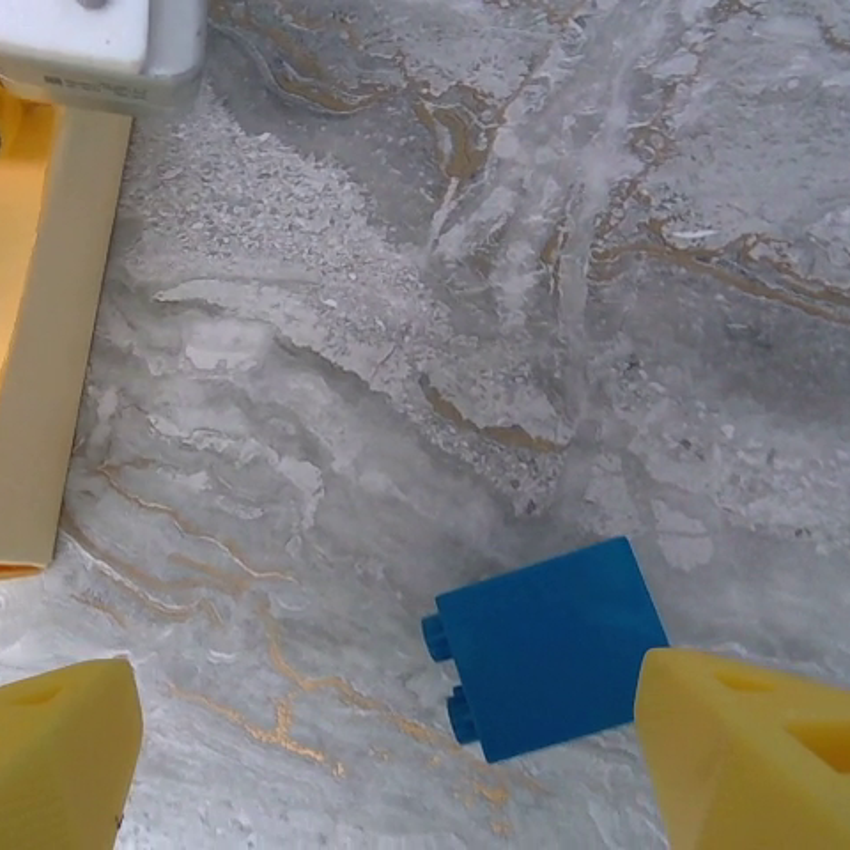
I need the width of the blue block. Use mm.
My estimate is 38 millimeters.
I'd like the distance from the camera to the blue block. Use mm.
Roughly 128 millimeters from the viewpoint.
